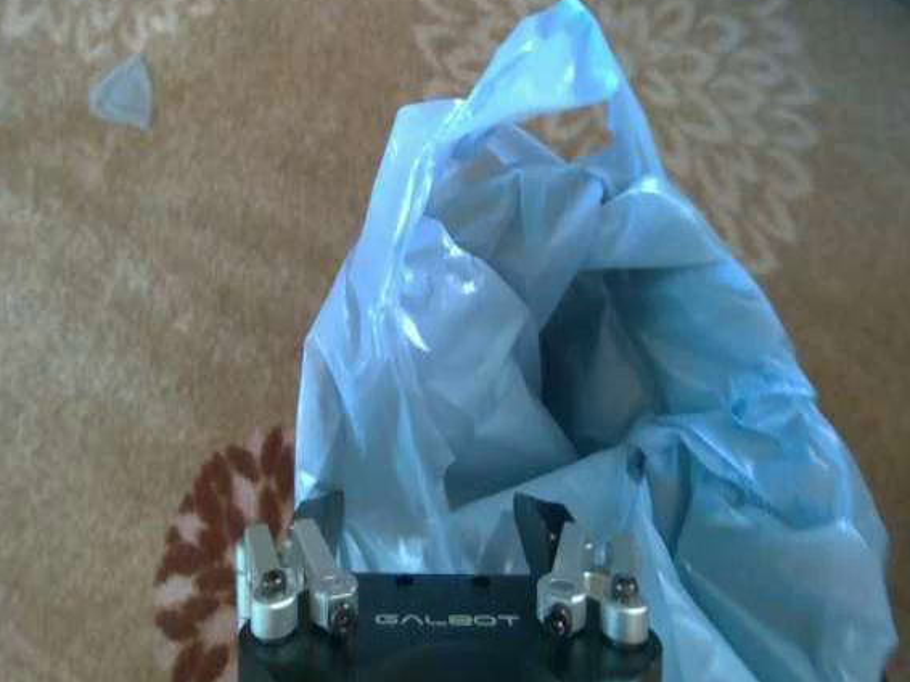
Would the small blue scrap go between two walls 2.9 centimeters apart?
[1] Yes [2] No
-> 2
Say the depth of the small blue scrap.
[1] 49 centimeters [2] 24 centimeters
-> 1
